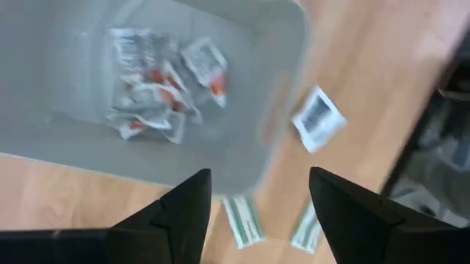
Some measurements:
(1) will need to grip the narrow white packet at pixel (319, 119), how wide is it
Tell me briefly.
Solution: Around 4.6 centimeters, I'd say.
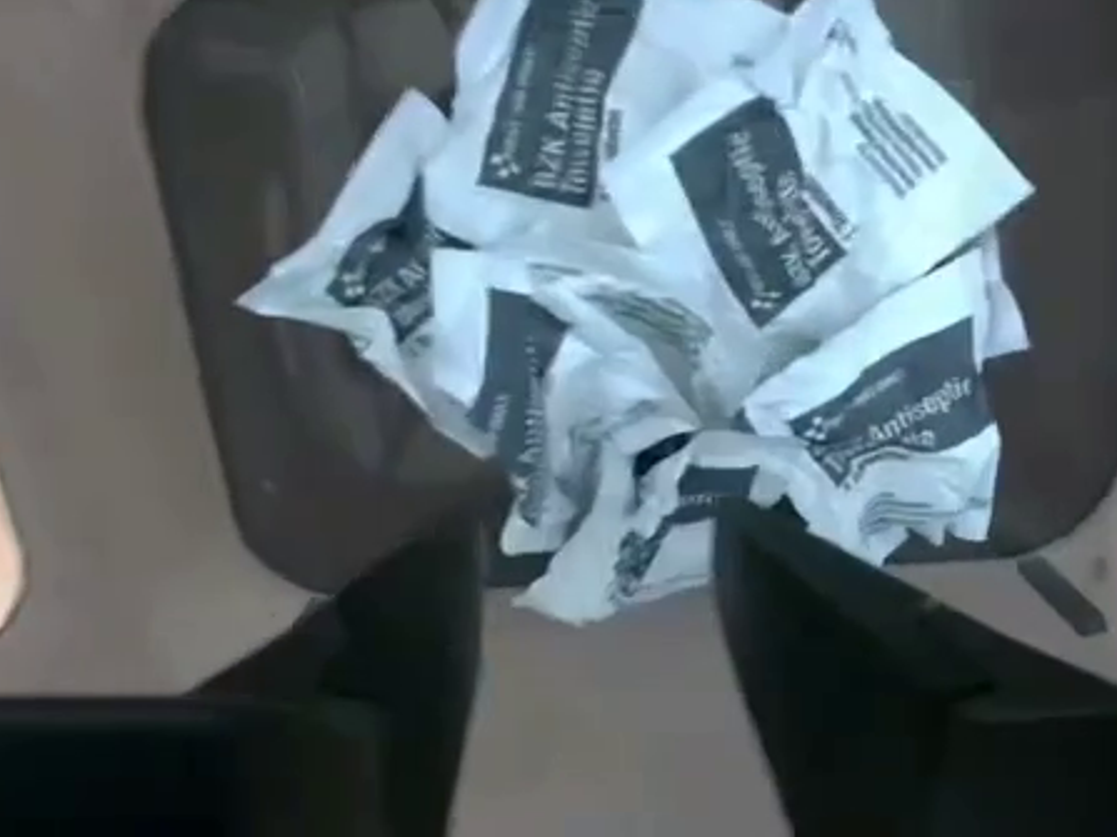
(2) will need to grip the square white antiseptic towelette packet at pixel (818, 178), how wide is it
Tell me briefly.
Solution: Around 4.8 centimeters, I'd say.
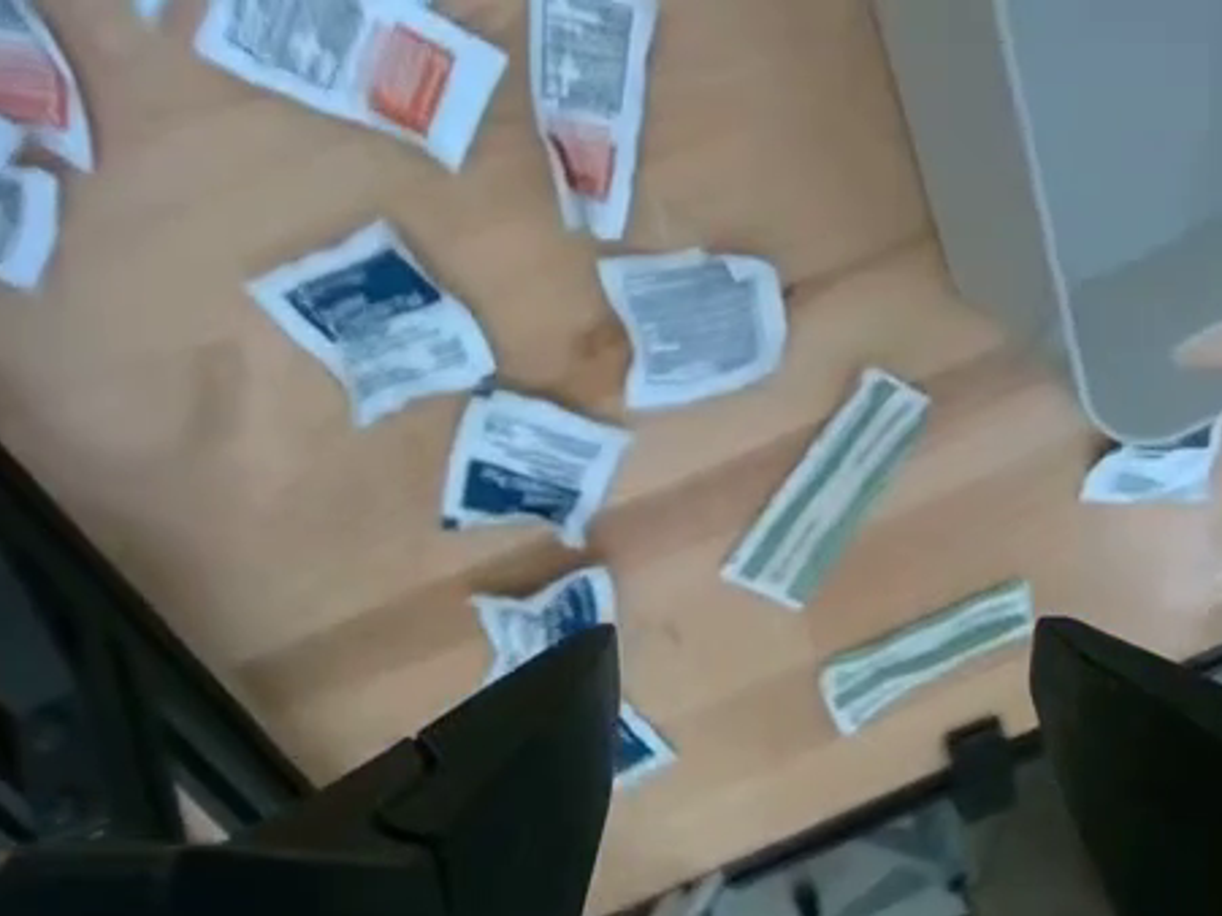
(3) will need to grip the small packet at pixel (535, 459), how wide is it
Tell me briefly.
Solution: Around 4.7 centimeters, I'd say.
